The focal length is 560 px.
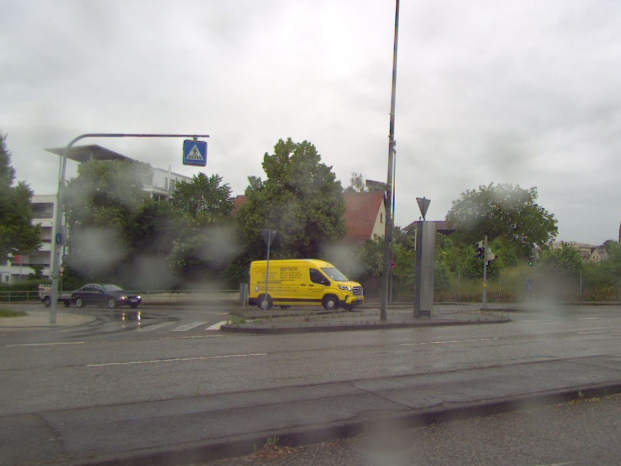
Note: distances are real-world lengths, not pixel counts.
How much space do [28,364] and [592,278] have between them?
3467 centimetres

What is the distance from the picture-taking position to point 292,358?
9.06 m

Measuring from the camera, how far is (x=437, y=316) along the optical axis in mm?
16466

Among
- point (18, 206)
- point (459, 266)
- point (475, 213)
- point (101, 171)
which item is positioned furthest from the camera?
point (475, 213)

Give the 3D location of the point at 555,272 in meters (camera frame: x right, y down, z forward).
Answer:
(15.94, 2.51, 36.04)

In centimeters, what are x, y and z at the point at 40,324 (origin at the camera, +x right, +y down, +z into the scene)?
(-778, 256, 1631)

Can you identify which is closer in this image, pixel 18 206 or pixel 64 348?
pixel 64 348

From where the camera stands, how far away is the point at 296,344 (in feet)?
35.1

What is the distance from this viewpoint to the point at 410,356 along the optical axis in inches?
362

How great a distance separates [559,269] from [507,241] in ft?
123

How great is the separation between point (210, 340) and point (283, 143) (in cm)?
3110

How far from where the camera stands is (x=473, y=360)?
7943 millimetres

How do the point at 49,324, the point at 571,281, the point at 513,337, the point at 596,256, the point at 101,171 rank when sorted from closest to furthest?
the point at 513,337, the point at 49,324, the point at 571,281, the point at 596,256, the point at 101,171

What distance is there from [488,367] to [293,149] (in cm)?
3464

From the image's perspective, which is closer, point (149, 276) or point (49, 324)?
point (49, 324)

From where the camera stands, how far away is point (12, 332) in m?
13.1

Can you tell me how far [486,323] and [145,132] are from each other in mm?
13118

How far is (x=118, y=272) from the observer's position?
46.7 metres

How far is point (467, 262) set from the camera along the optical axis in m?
40.3

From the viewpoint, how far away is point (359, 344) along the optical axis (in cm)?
1073

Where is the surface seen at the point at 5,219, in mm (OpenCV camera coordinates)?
(-13091, -531, 24536)

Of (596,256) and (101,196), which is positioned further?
(101,196)

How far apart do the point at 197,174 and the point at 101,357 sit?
188 ft
